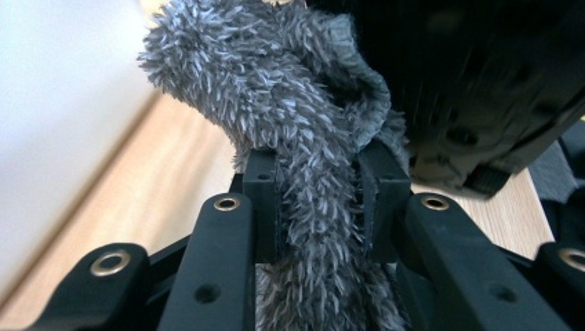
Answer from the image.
Q1. How far off is pixel <25, 156> from whoever took this picture?
A1. about 148 millimeters

Q2. Estimate depth: pixel <209, 15>.
A2. about 96 millimeters

Q3. What's the camera's distance to pixel <53, 195>?
A3. about 167 millimeters

Q4. So is pixel <436, 217> further from the camera than 30 millimeters, would you say? Return a boolean.
A4. true

